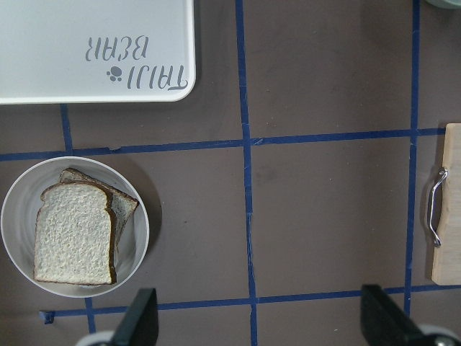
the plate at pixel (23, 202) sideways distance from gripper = Left 29.9 centimetres.
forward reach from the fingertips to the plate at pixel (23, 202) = 29.8 centimetres.
